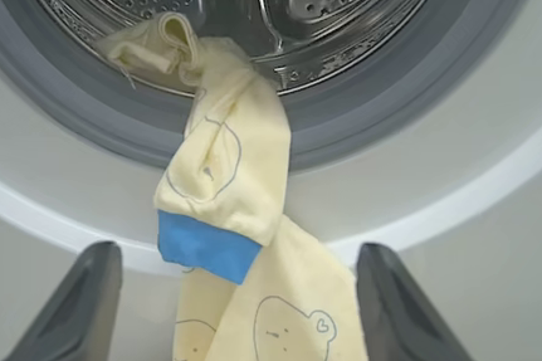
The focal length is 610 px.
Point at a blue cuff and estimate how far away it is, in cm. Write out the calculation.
Position in the image: (195, 245)
Edge pixels: (159, 232), (252, 262)
Span in pixels = √((252 − 159)² + (262 − 232)²) = 98 px
Real span ≈ 6.2 cm
Distance = focal length × real span / span in pixels = 610 × 6.2 / 98 = 38.6 cm
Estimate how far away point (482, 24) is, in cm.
34.7
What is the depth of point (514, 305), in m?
0.457
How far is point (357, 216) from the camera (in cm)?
43.4
